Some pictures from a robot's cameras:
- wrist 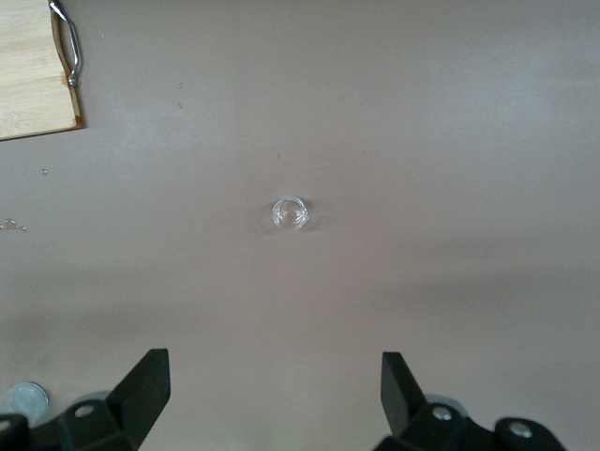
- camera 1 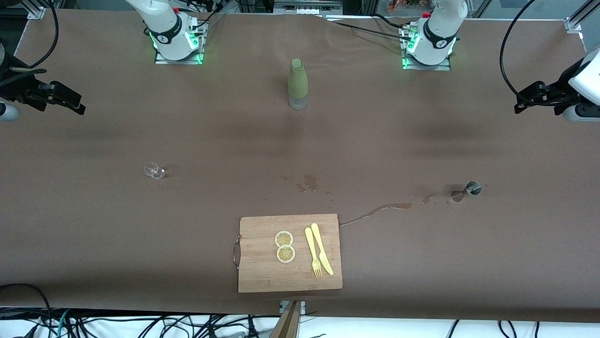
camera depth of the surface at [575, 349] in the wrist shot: 600 millimetres
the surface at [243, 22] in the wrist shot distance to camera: 526 millimetres
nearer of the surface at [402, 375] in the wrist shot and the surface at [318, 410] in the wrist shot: the surface at [402, 375] in the wrist shot
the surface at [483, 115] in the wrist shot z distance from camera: 539 millimetres
